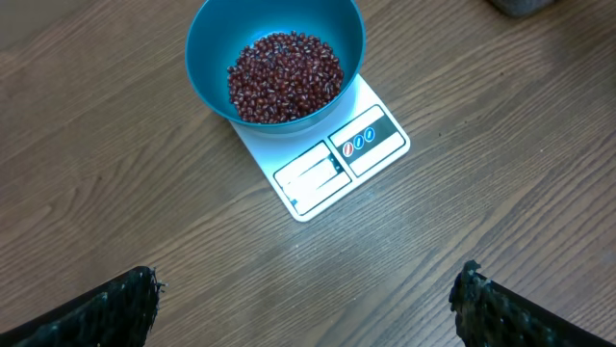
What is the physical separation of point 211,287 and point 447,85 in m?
0.357

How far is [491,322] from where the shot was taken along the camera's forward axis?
0.080 m

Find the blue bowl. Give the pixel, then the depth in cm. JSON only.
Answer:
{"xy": [207, 48], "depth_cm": 31.8}

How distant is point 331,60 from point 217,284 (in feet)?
0.905

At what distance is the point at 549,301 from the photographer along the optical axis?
1.009ft

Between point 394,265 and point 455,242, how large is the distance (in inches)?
2.73

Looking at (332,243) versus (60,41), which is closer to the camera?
(332,243)

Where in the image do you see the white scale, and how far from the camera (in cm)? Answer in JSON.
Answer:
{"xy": [332, 169], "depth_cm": 34.1}

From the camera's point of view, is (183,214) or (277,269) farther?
(183,214)

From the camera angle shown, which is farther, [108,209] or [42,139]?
[42,139]

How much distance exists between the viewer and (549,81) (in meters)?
0.359

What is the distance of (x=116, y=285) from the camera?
0.078 metres

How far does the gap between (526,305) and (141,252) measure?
0.380 meters

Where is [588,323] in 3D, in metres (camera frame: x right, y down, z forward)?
(0.270, 0.144, 0.300)

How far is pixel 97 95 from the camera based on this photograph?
16.37 inches

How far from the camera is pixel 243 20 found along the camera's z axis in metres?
0.341

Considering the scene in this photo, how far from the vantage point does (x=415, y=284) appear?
322mm

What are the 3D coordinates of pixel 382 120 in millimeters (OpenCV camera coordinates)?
(81, -60, 347)

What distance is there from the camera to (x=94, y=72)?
426 mm
